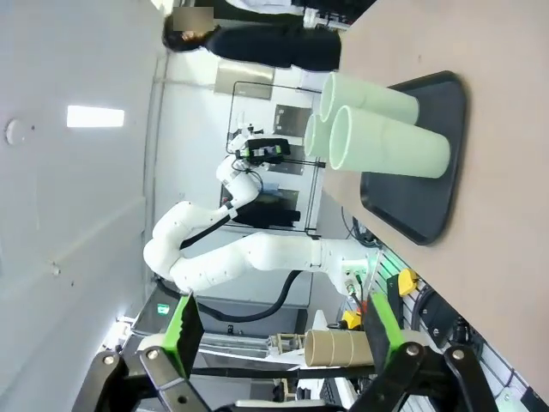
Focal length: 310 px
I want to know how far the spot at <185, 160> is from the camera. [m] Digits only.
4.18
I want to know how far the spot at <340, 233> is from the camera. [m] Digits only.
3.56
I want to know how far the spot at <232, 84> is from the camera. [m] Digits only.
4.02
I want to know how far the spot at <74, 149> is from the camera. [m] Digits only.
2.23
